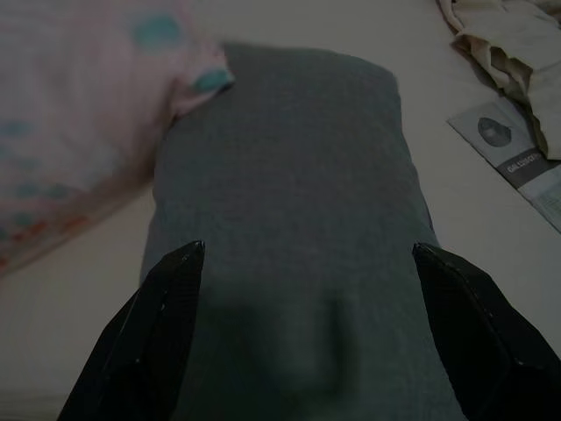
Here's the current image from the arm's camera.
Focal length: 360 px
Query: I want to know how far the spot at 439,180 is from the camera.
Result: ~44.6 cm
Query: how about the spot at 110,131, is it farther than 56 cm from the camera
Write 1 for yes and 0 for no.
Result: 0
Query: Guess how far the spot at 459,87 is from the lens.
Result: ~55.5 cm
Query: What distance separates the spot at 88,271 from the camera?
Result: ~32.5 cm
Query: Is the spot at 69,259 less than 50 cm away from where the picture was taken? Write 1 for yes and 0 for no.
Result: 1
